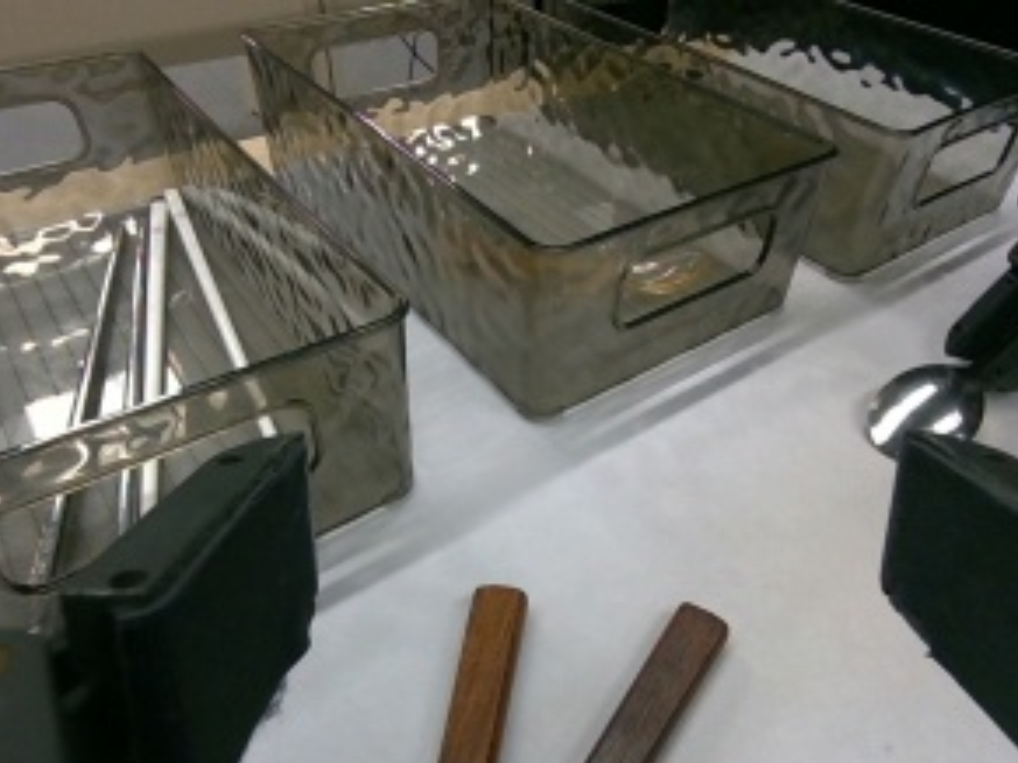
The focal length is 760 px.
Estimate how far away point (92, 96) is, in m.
0.356
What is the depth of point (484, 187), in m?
0.427
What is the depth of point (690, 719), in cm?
20.9
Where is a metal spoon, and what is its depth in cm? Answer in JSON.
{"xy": [932, 400], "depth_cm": 29.8}
